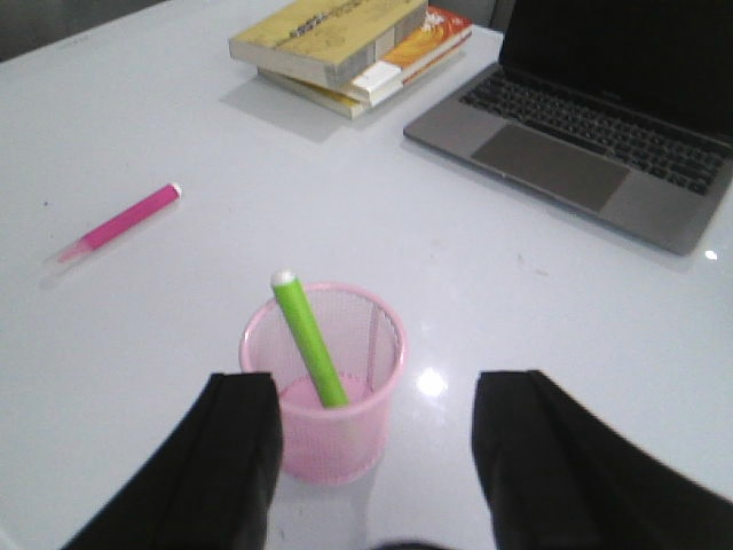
Looking at this photo, what's the depth of point <206, 524>? (Unit: centimeters) Leave out the unit.

7.5

How far does point <672, 400> lie from the point of view of this shot? (Unit: centimeters) Leave out the unit.

39.5

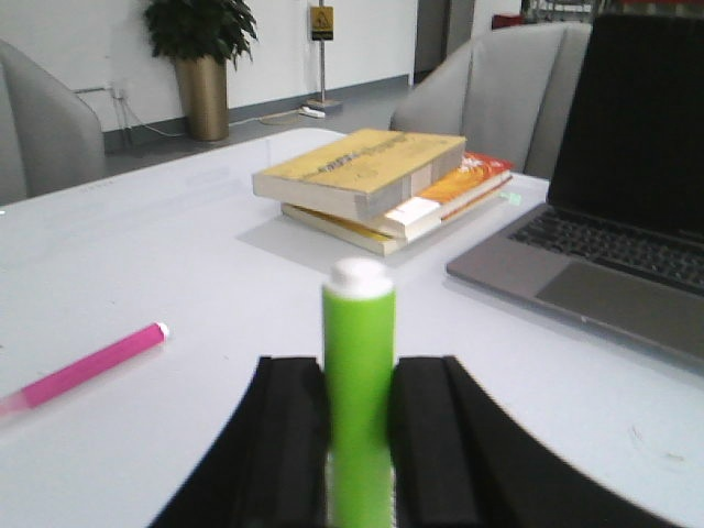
Looking at this photo, what's the depth of point <244, 402>? (Unit: centimeters) Leave out the unit.

10.0

How far does point <404, 198> lie from the point of view of this shot? (Unit: centimeters) Leave out the unit.

53.0

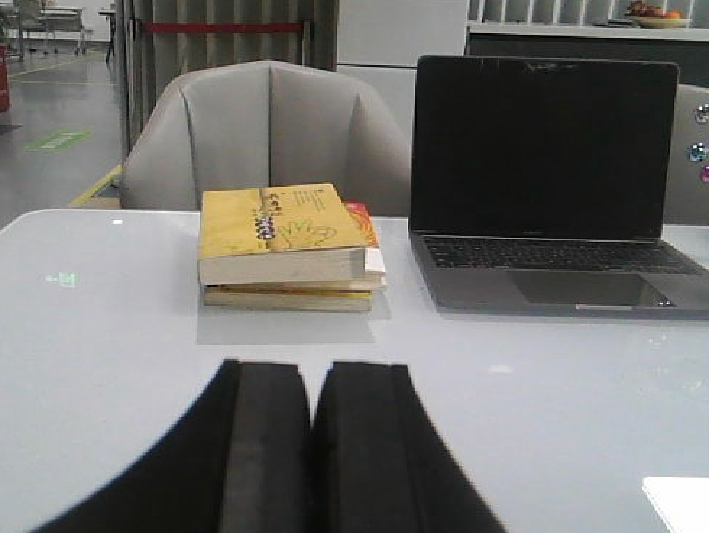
Looking at this photo, what's the depth of point <269, 412>? (Unit: centimeters) Leave out the unit.

10.1

How far does point <515, 336> lie from the point of view of this shot? (Unit: centimeters) Leave out the unit.

61.5

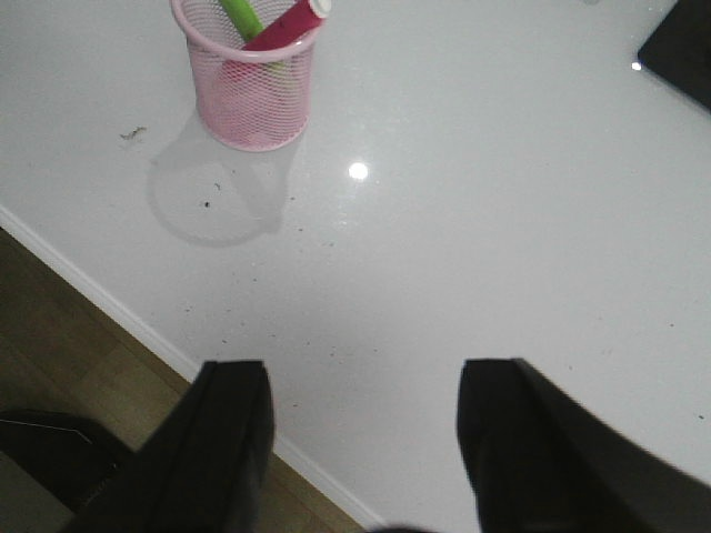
Looking at this photo, what's the depth of point <388, 208>? (Unit: centimeters) Leave out the unit.

38.8

How far does point <701, 99> lie from the point of view of this shot? (Unit: centimeters) Leave out the unit.

47.3

